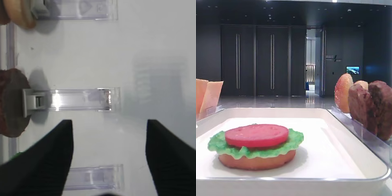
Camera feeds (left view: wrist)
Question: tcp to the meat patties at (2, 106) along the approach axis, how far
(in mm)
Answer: It's 103 mm.

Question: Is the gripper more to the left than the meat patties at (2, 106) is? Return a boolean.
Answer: False

